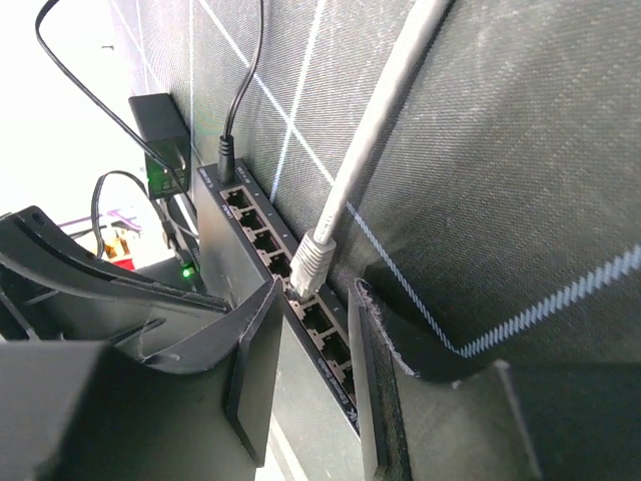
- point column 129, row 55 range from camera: 354 mm
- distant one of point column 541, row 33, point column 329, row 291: Point column 329, row 291
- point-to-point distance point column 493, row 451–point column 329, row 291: 126 mm
